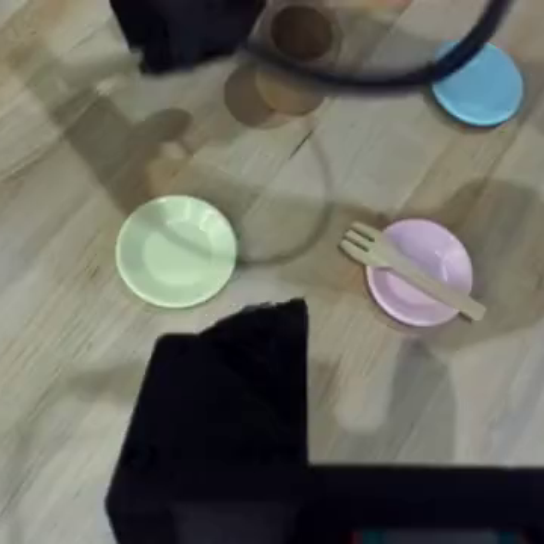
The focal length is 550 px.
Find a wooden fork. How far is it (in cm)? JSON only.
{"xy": [413, 271], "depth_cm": 38.8}
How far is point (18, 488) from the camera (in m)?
0.33
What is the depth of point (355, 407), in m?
0.38
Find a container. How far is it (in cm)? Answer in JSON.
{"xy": [295, 37], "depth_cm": 40.0}
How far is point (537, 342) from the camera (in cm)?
40.8
